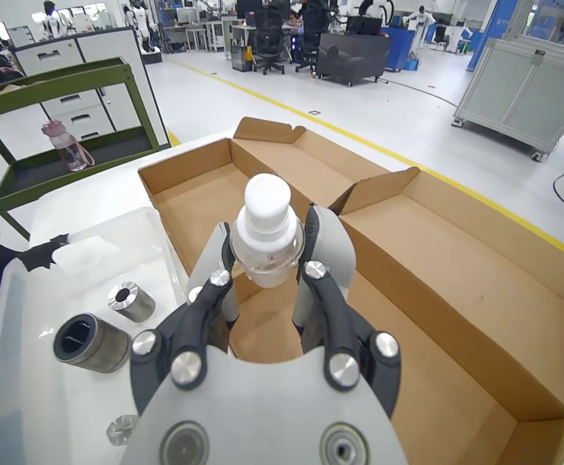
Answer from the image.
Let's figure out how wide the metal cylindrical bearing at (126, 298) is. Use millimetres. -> ~37mm
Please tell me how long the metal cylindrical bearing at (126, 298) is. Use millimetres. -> ~60mm
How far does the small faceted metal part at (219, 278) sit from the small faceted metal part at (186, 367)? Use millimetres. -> ~37mm
